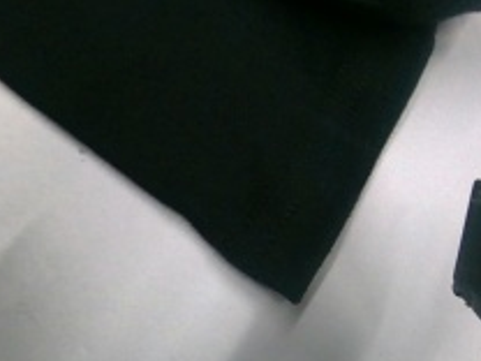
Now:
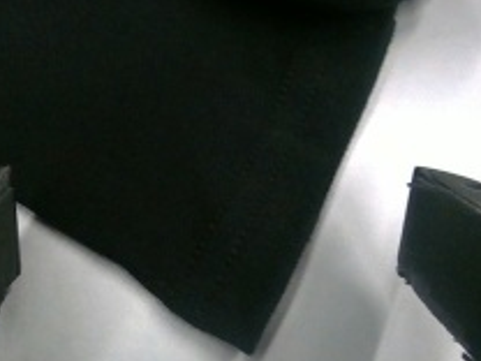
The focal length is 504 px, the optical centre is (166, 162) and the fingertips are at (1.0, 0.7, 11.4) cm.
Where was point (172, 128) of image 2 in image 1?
[234, 106]
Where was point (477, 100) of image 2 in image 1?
out of view
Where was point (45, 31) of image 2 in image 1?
[126, 9]
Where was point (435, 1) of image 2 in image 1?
[469, 27]
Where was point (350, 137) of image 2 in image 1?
[389, 133]
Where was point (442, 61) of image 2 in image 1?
[469, 82]
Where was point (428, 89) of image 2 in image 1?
[456, 103]
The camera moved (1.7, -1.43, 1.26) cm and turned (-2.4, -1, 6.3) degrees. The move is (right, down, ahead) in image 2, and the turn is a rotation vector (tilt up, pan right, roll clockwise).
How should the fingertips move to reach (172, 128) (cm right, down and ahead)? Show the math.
In image 1: (234, 106)
Lens distortion: small
Without the rotation = (234, 106) rotated by (2.4, 1, -6.3) degrees = (236, 77)
Disparity in x = 236 - 172 = 64 px
Pixels from centre = 236 - 166 = 70 px
Depth = (focal length × move right - pixels from centre × move ahead) / disparity = (504 × 1.7 - 70 × 1.26) / 64 = (856.8 - 88.2) / 64 = 768.6 / 64 = 12.0 cm
Right of the camera = (x - centre x) × depth / focal length = (172 - 166) × 12.0 / 504 = 0.1 cm
Down from the camera = (y - centre y) × depth / focal length = (128 - 162) × 12.0 / 504 = -0.8 cm
Offset = (right, down, depth) - fingertips = (0.1, -0.8, 12.0) - (1.0, 0.7, 11.4) = (-0.9, -1.5, 0.6) cm
Is that point where the fingertips would close? maybe
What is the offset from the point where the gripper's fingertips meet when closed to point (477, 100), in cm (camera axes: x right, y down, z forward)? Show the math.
In image 1: out of view, so can't triangulate
Depth ≈ 13.4 cm
Right of the camera = (x - centre x) × depth / focal length = (477 - 166) × 13.4 / 504 = 8.3 cm
Down from the camera = (y - centre y) × depth / focal length = (100 - 162) × 13.4 / 504 = -1.6 cm
Offset = (right, down, depth) - fingertips = (8.3, -1.6, 13.4) - (1.0, 0.7, 11.4) = (7.3, -2.3, 2.0) cm
Is that point where the fingertips would close? no
